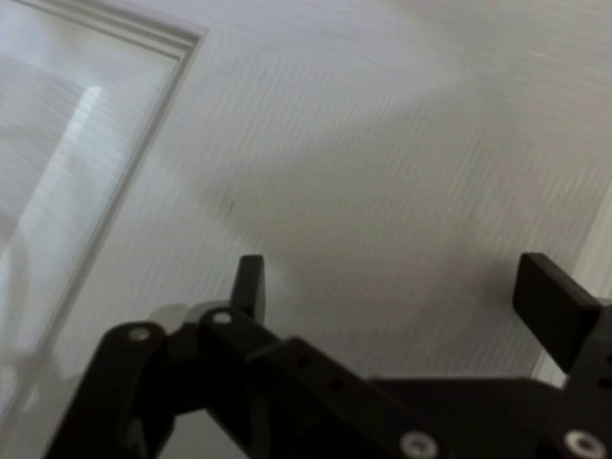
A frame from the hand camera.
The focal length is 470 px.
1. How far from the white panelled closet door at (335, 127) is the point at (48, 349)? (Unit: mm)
151
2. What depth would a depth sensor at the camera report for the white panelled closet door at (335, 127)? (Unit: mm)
191
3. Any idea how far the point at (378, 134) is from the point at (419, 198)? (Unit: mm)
31
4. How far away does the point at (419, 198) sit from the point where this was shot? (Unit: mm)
178
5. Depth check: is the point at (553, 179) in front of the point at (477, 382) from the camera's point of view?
no
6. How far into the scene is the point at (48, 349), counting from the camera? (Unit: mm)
195
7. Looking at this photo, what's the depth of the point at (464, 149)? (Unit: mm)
179
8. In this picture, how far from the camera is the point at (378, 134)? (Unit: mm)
186
